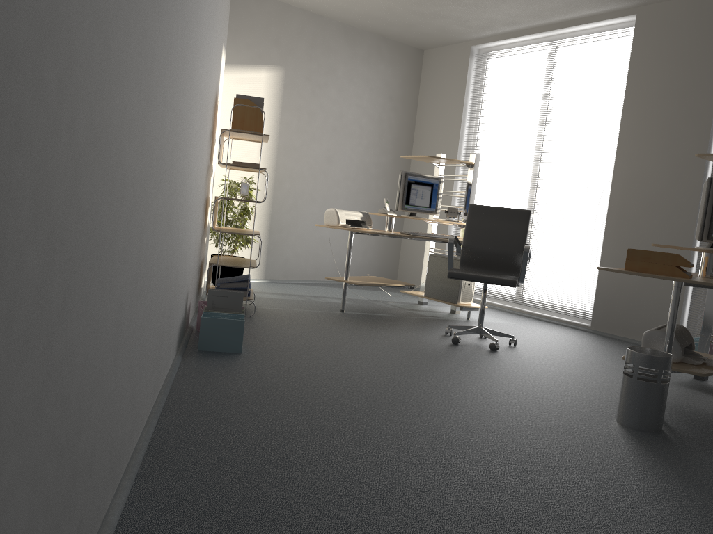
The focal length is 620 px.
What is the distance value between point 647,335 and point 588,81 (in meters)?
3.69

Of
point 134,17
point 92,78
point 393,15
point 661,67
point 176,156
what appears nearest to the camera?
point 92,78

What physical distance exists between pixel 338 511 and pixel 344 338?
2466 mm

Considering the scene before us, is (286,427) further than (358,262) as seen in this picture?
No

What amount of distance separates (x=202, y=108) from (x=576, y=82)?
425 cm

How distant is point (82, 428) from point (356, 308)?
4.47 m

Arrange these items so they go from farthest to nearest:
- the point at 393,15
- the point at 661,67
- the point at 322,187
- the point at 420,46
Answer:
the point at 420,46 > the point at 322,187 > the point at 393,15 > the point at 661,67

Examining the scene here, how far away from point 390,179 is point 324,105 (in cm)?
130

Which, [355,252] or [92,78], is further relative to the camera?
[355,252]

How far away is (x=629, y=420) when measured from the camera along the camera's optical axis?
9.69 ft

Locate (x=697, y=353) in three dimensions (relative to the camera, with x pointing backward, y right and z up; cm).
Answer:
(-343, 190, -48)

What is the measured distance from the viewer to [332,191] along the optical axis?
7.23 m

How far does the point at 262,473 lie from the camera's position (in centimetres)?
202

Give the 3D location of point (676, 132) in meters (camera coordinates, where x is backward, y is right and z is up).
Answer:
(-5.25, 2.72, 1.15)

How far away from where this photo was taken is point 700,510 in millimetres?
2107

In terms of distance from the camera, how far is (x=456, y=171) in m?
7.28

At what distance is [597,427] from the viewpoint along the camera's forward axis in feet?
9.55

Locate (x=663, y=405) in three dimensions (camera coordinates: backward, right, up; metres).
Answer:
(-2.93, 1.46, -0.66)

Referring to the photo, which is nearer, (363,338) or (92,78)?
(92,78)

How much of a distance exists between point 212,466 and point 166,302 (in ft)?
2.60

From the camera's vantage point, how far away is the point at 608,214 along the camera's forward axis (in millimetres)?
5713

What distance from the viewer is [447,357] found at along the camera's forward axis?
13.3ft

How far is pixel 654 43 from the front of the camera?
17.8ft
